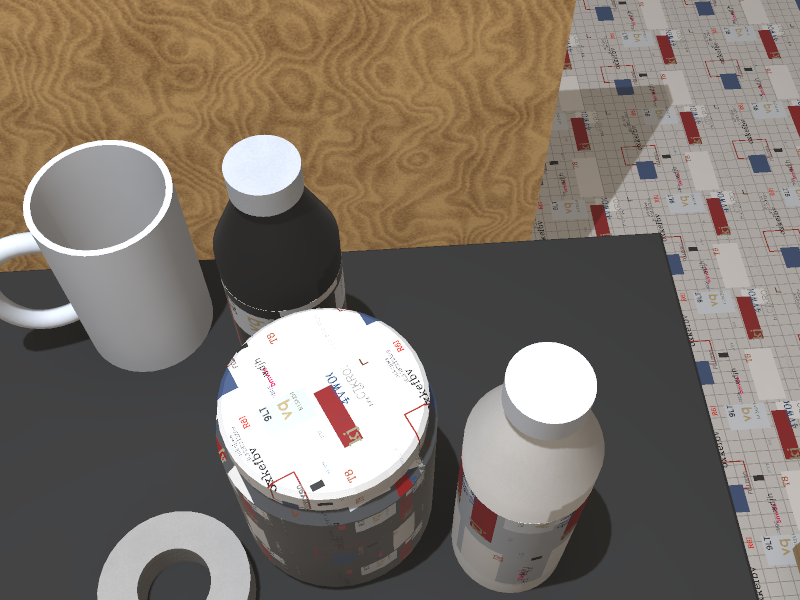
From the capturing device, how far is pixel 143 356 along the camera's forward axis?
0.475m

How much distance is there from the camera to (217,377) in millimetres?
487

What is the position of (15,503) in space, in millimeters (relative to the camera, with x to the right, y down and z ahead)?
(-183, 97, 451)

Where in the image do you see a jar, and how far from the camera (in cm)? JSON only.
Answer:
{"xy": [329, 444], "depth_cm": 35.0}

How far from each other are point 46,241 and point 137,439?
116mm

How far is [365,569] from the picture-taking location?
0.409 metres

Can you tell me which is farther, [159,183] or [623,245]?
[623,245]

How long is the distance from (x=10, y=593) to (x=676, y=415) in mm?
327

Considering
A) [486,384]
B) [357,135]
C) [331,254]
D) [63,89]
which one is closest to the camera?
[331,254]

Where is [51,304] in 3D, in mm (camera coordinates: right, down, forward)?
(-188, 2, 511)

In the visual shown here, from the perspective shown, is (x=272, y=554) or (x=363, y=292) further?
(x=363, y=292)

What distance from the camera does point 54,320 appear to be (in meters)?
0.473

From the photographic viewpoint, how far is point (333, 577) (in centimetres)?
41.1

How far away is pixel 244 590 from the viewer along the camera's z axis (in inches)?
16.14

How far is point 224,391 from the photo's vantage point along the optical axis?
1.188 ft

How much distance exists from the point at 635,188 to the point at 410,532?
1105 millimetres

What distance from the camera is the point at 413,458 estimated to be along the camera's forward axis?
35.7cm

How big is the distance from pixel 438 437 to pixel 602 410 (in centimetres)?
8.4
